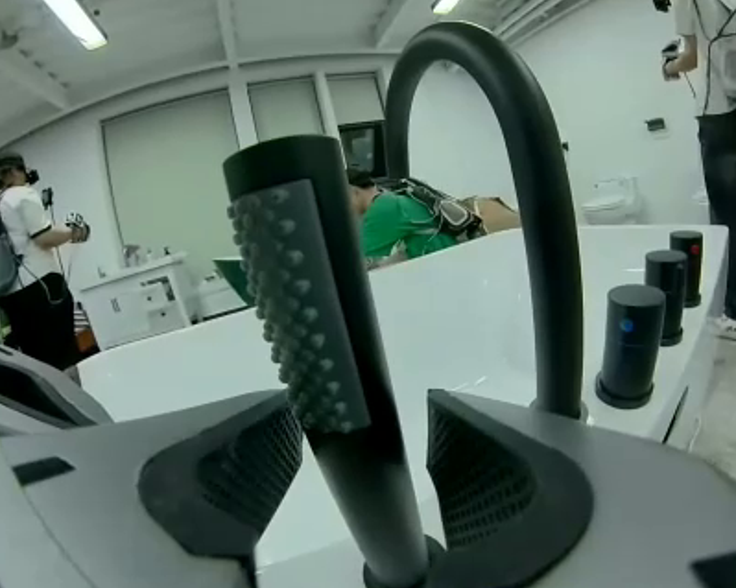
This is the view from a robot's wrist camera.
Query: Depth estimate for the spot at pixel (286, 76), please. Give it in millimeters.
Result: About 2680 millimeters
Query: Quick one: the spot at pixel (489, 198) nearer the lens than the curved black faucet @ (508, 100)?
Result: No
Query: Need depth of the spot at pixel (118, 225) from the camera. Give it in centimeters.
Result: About 252.7 centimeters
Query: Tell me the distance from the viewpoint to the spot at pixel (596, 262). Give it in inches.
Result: About 28.3 inches
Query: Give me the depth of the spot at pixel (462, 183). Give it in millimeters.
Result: About 3599 millimeters
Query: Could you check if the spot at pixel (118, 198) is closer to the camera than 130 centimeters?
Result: No
